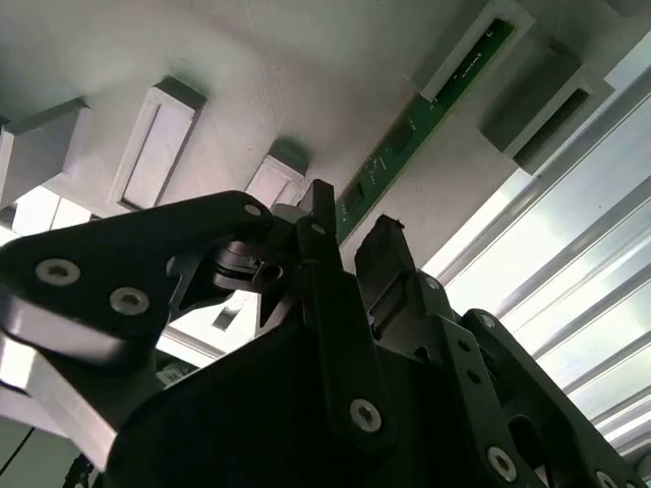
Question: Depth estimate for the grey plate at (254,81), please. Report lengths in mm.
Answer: 151mm

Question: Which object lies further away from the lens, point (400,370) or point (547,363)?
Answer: point (547,363)

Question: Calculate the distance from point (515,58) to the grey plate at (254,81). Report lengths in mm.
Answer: 95mm

